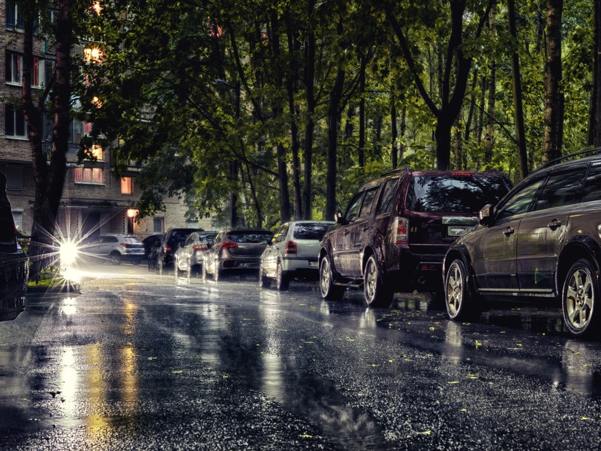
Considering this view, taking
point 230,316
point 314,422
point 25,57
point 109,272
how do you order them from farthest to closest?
point 109,272, point 25,57, point 230,316, point 314,422

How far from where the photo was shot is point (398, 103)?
2156cm

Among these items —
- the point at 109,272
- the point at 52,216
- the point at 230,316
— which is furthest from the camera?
the point at 109,272

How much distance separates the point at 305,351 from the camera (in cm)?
864

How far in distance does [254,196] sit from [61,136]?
16.1 metres

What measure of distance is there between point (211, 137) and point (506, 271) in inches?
905

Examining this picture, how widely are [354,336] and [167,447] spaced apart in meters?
5.52

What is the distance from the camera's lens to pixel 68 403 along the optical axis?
5.83 meters

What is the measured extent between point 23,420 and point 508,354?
15.9 feet

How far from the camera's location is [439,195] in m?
13.0

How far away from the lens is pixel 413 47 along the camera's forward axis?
2186cm

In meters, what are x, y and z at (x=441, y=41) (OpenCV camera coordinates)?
(4.31, -5.61, 26.60)

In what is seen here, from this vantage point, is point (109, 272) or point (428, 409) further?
point (109, 272)

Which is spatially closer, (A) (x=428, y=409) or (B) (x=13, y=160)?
(A) (x=428, y=409)

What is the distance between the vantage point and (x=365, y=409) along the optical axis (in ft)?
18.6

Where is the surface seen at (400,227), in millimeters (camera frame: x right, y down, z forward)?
(1474, 29, 12814)

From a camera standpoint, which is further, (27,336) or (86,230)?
(86,230)

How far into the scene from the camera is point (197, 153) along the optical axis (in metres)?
33.2

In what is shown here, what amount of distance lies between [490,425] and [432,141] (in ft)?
123

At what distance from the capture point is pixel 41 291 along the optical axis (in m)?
18.7

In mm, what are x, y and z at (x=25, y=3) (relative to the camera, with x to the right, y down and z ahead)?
(-7840, -6325, 24678)

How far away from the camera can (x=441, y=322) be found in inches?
468

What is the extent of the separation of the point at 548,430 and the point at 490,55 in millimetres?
15493
